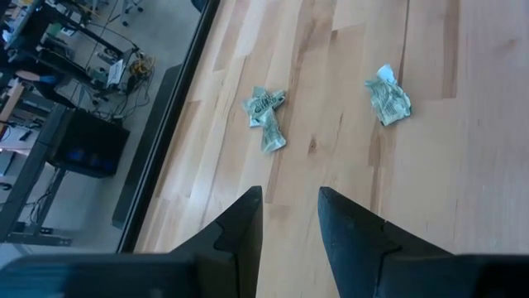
Do we move right or left to line up with the green-white paper packet near <390, 99>? Answer: right
Distance the end effector must still advance to come level with the green-white paper packet near <390, 99>? Report lengths in centimetres. Answer: 15.6
Given the wrist camera frame, should the end effector be moved up or down to point directly at the green-white paper packet near <390, 99>? Answer: up
